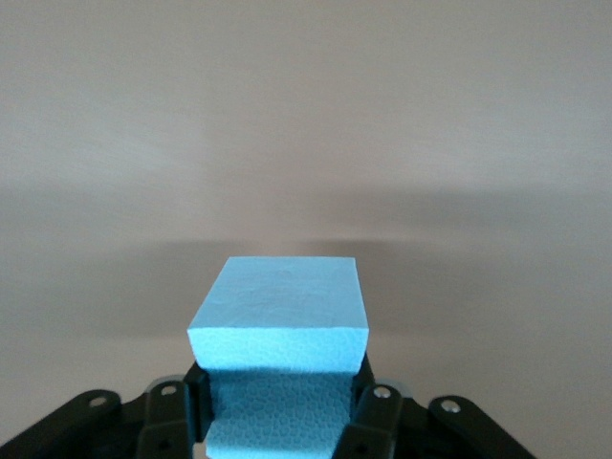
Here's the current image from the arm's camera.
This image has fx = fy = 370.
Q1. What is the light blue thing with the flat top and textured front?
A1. It looks like a foam block.

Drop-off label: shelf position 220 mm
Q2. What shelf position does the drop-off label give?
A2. The label gives a shelf position of 220 mm.

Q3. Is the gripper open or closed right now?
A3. Closed around an object

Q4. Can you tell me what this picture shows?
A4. A black robotic gripper holds a light blue foam-like block in front of a plain greyish surface with soft shadows.

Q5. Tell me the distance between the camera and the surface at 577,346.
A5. 0.310 meters or so.

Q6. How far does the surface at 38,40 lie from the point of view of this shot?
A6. That's 0.257 meters.

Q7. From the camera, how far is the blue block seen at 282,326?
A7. Its depth is about 0.128 meters.

